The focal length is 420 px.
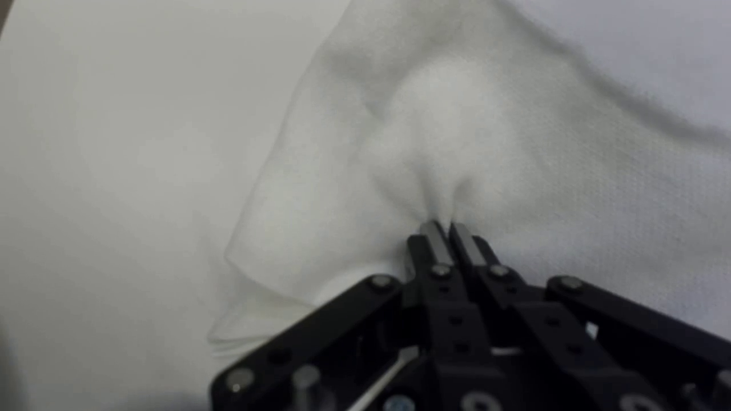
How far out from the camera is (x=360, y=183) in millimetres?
167

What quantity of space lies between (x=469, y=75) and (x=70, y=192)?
0.767 feet

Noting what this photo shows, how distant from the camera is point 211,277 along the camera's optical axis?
0.226 metres

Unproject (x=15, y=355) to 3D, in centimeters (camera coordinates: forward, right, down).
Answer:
(27.5, -23.1, 9.7)

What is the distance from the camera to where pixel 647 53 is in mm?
148

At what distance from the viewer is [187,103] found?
0.218 meters

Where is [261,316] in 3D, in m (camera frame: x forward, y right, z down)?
(0.196, -0.050, 0.051)

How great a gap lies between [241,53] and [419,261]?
13.8 centimetres

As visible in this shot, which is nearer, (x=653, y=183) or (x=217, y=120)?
(x=653, y=183)

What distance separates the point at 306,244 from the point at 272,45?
10.0cm

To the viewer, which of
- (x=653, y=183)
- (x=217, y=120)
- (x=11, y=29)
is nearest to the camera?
(x=653, y=183)

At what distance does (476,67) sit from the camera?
6.22 inches

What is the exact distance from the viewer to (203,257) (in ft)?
0.742

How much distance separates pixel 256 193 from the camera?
175 millimetres

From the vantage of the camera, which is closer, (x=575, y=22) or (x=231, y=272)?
(x=575, y=22)

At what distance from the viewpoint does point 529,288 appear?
0.123 meters

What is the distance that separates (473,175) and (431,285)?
55 millimetres

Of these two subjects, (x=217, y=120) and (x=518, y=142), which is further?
(x=217, y=120)

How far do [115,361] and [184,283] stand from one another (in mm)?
74

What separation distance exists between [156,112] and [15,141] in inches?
4.09

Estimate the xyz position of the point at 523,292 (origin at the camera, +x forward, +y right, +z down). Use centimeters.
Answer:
(12.0, 4.5, 2.4)

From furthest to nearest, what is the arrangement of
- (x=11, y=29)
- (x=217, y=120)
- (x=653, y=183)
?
(x=11, y=29), (x=217, y=120), (x=653, y=183)

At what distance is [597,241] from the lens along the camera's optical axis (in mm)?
154
